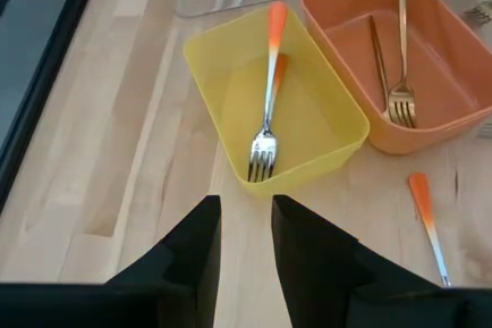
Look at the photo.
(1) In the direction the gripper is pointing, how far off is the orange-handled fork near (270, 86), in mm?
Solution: 286 mm
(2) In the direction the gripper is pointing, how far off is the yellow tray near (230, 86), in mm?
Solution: 345 mm
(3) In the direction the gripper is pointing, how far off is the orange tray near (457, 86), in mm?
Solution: 290 mm
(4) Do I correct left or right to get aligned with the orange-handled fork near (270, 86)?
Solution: Right
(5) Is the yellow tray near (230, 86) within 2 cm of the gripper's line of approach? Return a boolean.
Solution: False
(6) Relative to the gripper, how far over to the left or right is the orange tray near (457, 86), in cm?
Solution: Right: 25.1 cm
